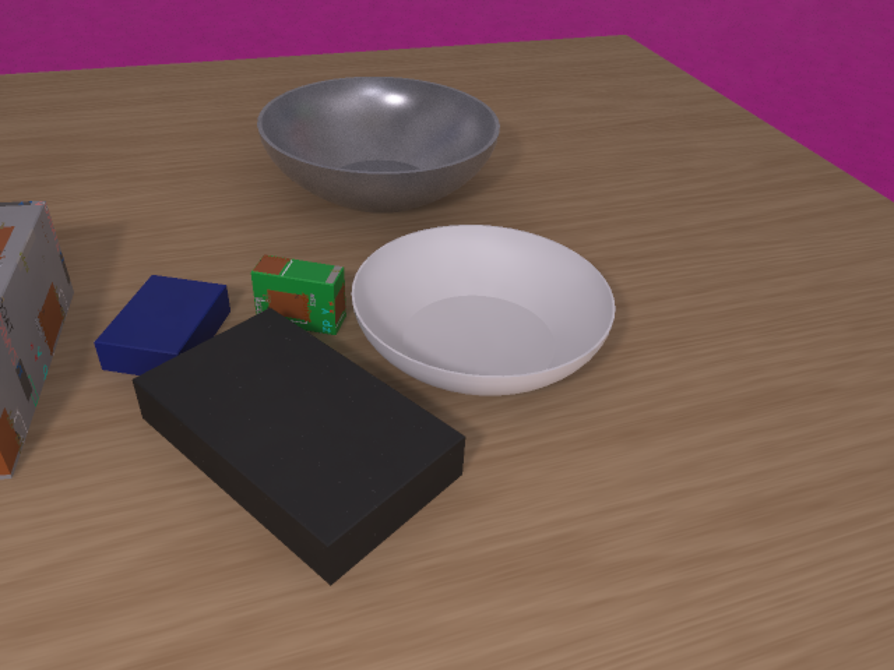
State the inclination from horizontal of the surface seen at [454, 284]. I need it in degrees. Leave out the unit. 37
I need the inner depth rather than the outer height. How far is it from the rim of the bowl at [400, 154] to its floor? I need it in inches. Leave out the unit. 2.3
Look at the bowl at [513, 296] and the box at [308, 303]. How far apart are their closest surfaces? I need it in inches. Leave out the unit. 0.4
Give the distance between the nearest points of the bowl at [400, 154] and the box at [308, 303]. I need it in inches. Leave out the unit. 3.6
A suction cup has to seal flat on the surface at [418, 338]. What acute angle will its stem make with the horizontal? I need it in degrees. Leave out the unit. 90
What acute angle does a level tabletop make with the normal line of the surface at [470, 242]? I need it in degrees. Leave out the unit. 25
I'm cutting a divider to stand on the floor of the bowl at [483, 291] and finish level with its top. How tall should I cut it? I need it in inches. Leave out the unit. 1.5
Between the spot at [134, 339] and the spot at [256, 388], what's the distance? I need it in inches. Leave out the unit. 3.7
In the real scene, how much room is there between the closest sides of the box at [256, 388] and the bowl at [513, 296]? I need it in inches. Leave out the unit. 0.6
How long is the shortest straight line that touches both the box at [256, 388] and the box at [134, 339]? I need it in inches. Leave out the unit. 0.4
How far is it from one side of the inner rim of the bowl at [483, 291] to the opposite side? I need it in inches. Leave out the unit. 6.2
